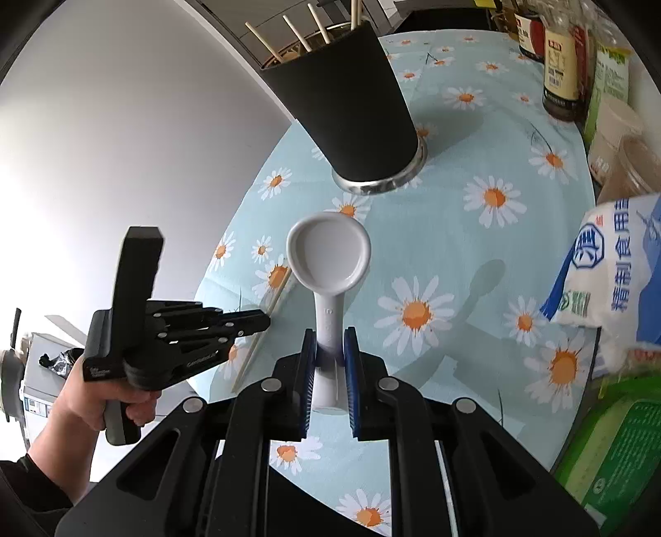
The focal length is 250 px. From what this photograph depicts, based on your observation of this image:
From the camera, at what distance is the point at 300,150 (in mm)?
364

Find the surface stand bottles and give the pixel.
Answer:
(562, 74)

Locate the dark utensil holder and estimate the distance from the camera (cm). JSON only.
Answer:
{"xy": [351, 103], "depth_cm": 17.2}

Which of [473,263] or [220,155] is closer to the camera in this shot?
[473,263]

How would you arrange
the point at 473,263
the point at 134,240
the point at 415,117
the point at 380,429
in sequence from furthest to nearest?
1. the point at 415,117
2. the point at 473,263
3. the point at 134,240
4. the point at 380,429

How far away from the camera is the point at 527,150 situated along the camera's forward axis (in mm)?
186

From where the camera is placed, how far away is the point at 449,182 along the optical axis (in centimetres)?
22.3

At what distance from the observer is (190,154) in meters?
1.179

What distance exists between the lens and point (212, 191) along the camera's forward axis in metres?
1.381

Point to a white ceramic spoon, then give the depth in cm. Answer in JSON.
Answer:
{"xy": [331, 256], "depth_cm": 12.2}

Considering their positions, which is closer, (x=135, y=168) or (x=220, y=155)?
(x=135, y=168)

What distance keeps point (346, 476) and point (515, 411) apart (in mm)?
146

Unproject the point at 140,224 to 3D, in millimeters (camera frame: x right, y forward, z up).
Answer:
(-1005, 1071, 264)

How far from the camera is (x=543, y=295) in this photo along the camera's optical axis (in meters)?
0.145

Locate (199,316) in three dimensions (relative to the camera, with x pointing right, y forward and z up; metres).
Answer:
(-0.127, 0.227, -0.042)

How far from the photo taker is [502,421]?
0.422 ft

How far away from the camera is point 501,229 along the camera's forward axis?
182 millimetres

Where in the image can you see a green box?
(612, 455)

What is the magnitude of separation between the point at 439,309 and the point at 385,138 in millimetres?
161

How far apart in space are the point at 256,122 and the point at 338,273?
1.738m

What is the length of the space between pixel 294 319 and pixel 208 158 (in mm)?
1433
